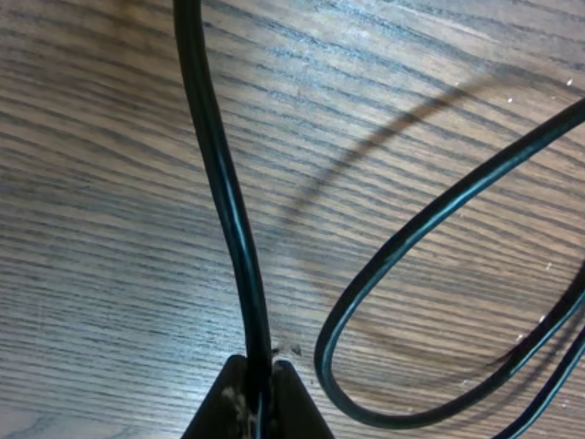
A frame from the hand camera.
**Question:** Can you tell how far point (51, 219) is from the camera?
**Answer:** Somewhere near 13.2 cm.

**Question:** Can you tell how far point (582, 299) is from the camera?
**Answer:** Somewhere near 17.3 cm.

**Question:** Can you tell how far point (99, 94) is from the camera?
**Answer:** Somewhere near 12.2 cm.

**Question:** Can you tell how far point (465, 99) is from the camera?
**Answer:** Somewhere near 14.1 cm.

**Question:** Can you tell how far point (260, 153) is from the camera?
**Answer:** Somewhere near 13.6 cm.

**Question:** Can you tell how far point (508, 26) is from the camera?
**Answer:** Somewhere near 13.5 cm.

